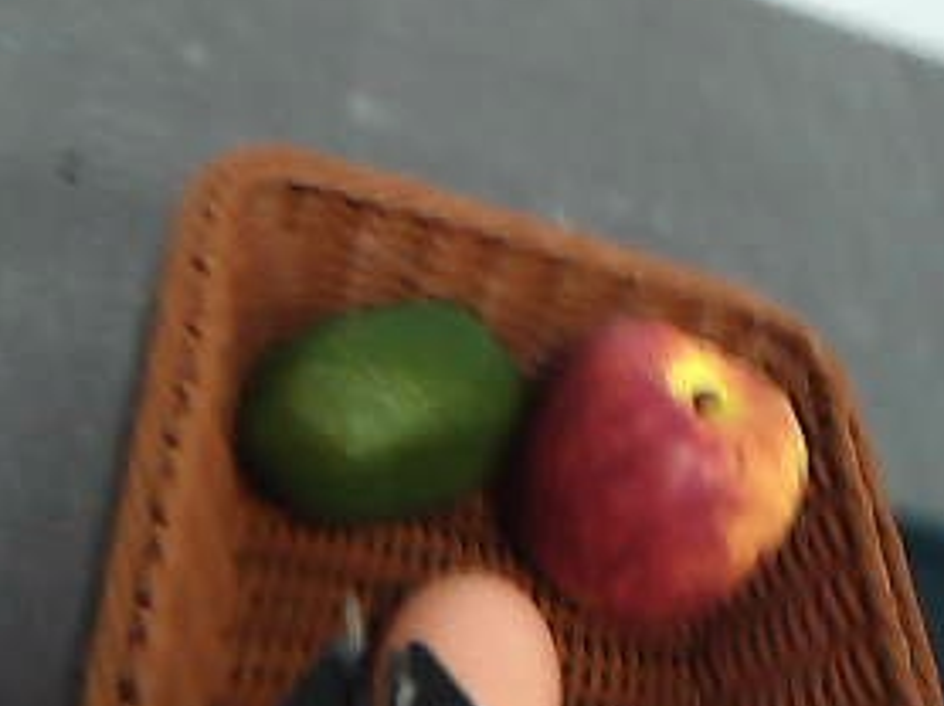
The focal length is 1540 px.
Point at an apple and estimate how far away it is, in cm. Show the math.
Position in the image: (660, 487)
Edges: (592, 609), (721, 351)
Size in the image = sqrt((721 - 592)^2 + (609 - 351)^2) = 288 px
Actual size ≈ 7.5 cm
Distance from the camera = focal length * actual size / size in the image = 1540 * 7.5 / 288 = 40.1 cm
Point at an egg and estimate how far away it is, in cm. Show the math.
Position in the image: (470, 616)
Edges: (409, 601), (559, 700)
Size in the image = sqrt((559 - 409)^2 + (700 - 601)^2) = 180 px
Actual size ≈ 4.0 cm
Distance from the camera = focal length * actual size / size in the image = 1540 * 4.0 / 180 = 34.2 cm
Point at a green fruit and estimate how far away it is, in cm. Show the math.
Position in the image: (382, 412)
Edges: (238, 437), (519, 391)
Size in the image = sqrt((519 - 238)^2 + (437 - 391)^2) = 285 px
Actual size ≈ 7.4 cm
Distance from the camera = focal length * actual size / size in the image = 1540 * 7.4 / 285 = 40.0 cm
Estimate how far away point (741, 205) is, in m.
0.61
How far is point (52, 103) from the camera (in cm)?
50.9
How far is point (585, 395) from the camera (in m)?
0.39
